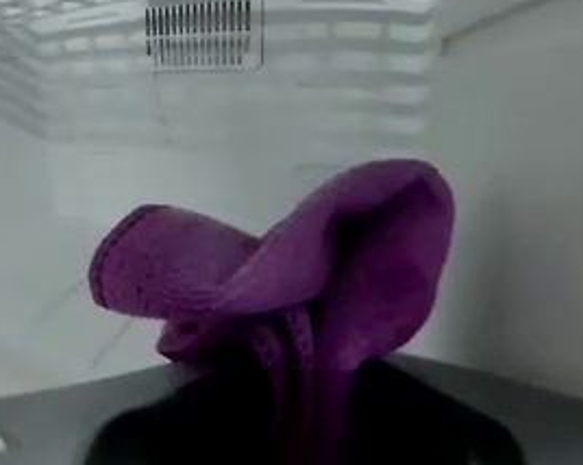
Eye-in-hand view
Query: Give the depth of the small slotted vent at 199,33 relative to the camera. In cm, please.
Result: 20.2 cm.
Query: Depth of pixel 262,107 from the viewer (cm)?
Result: 21.6 cm.
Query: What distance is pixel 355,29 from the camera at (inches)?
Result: 7.1 in.
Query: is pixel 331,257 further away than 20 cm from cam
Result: No.
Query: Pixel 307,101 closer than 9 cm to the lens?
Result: No.
